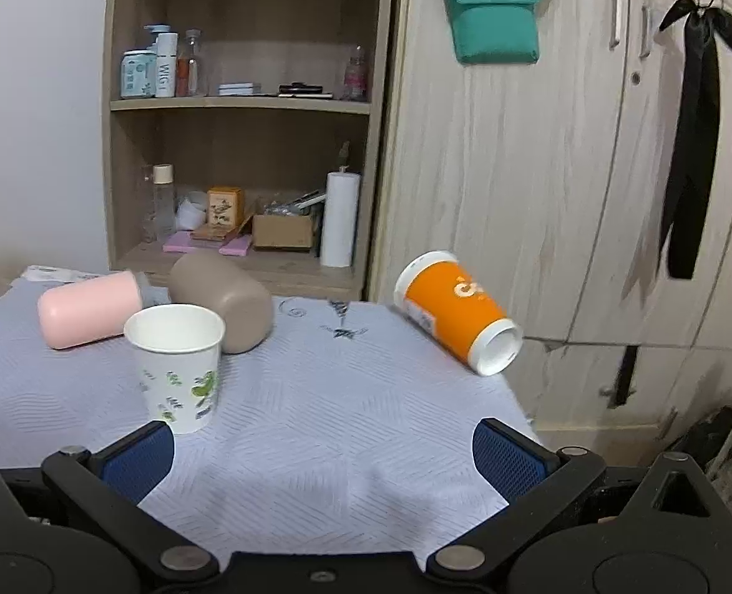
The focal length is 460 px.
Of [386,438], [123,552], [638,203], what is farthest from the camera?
[638,203]

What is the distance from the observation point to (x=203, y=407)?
1.041 feet

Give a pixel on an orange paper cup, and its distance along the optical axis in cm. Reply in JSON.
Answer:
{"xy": [459, 310], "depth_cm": 45.8}

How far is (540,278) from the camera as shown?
78.0cm

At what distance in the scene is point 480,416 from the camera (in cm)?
39.1

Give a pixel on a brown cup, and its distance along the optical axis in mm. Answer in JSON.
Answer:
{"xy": [224, 299], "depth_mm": 395}

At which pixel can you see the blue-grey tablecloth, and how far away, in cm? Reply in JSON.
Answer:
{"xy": [346, 417], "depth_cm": 36.7}

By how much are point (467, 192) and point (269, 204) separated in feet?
1.498

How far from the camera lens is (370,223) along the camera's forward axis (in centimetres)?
81.4

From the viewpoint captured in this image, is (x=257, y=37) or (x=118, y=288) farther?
(x=257, y=37)

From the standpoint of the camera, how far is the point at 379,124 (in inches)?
28.58

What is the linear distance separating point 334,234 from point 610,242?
513 millimetres

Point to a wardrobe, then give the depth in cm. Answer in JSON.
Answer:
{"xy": [546, 166], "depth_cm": 69.9}

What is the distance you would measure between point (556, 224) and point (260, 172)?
2.115ft

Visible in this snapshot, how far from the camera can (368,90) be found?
2.593ft

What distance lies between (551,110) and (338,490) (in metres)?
0.648

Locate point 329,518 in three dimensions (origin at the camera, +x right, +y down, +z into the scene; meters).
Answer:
(-0.021, 0.139, 0.269)

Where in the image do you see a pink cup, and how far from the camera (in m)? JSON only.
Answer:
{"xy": [88, 307], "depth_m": 0.381}

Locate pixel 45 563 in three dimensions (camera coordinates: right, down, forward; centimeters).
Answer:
(-4.3, 3.6, 4.5)

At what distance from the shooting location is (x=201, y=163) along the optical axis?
0.994 metres

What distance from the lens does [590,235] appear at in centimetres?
74.8

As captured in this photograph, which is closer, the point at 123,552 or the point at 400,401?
the point at 123,552
